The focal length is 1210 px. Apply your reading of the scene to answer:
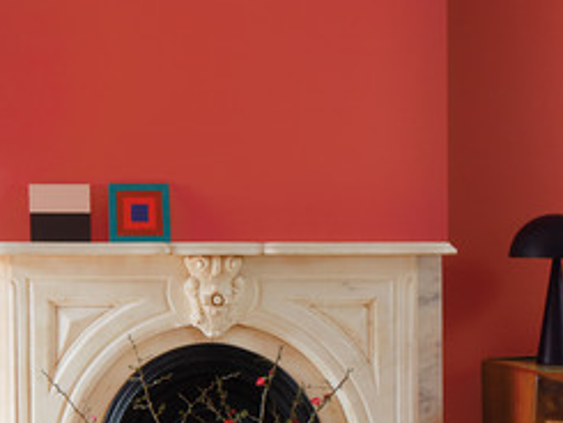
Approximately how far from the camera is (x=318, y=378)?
4298 mm

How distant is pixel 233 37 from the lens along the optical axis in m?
4.35

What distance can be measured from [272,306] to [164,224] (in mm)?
482

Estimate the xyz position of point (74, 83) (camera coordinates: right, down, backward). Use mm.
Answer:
(-736, -453, -4294)

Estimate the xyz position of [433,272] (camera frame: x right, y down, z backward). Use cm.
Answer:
(54, 22, -435)

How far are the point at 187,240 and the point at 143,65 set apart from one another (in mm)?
643

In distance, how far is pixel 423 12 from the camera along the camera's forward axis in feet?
14.4

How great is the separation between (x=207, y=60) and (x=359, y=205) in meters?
0.75

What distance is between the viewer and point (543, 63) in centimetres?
485

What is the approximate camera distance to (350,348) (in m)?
4.30

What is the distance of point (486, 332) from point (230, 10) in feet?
5.33

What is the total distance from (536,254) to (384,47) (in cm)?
91

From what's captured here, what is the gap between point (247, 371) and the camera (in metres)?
4.31

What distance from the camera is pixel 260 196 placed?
4.34 meters

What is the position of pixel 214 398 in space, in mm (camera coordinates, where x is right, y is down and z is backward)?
(-239, 669, -4312)

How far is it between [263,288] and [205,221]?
0.32 metres

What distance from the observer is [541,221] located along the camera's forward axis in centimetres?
436

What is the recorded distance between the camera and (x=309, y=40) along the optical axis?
4.36 m
